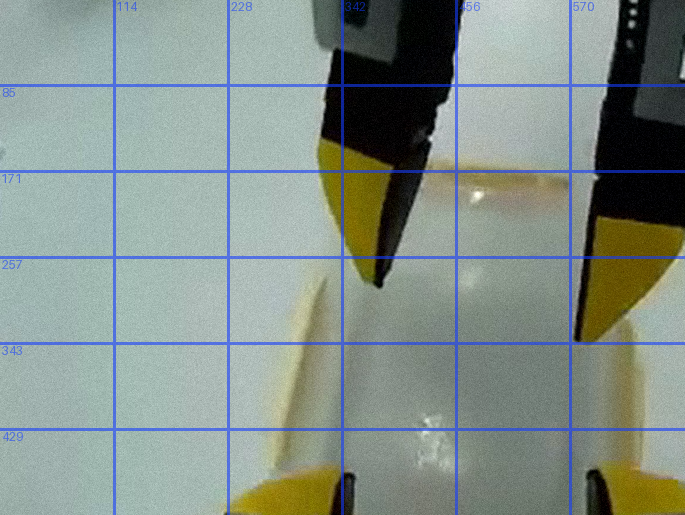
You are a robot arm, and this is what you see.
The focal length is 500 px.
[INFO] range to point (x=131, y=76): 37.1 centimeters
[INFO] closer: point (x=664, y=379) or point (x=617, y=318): Point (x=617, y=318)
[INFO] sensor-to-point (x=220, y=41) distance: 36.6 centimeters
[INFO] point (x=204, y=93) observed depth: 33.9 centimeters
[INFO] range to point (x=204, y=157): 30.9 centimeters
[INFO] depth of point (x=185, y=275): 27.1 centimeters
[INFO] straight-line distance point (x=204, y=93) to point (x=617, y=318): 31.3 centimeters
